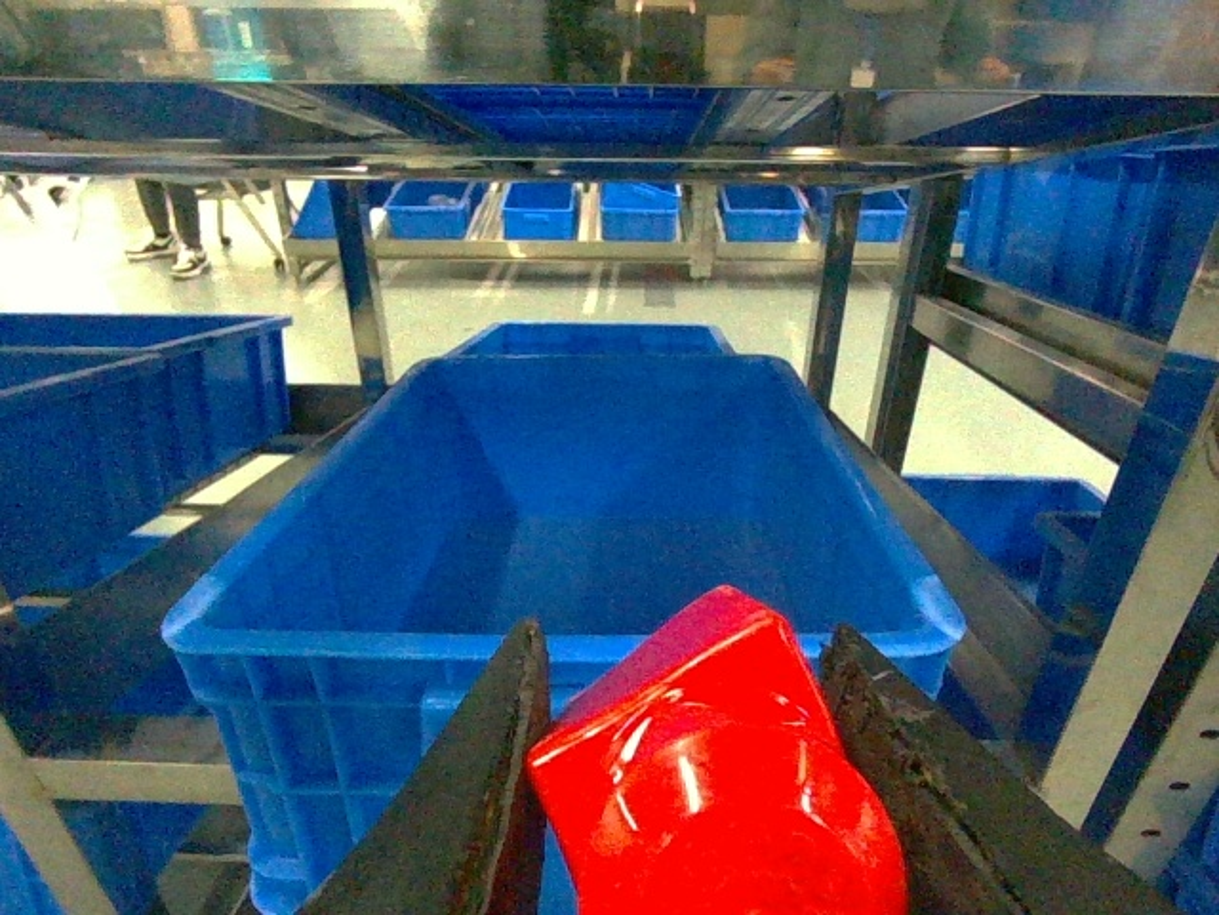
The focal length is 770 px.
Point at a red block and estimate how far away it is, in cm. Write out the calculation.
Location: (696, 782)
Edges: (572, 873), (836, 738)
Apparent size = sqrt((836 - 572)^2 + (873 - 738)^2) = 297 px
Actual size ≈ 2.9 cm
Distance from the camera = focal length * actual size / apparent size = 770 * 2.9 / 297 = 7.5 cm
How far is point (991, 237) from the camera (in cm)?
99.2
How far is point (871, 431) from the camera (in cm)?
110.6
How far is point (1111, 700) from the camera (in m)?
0.418
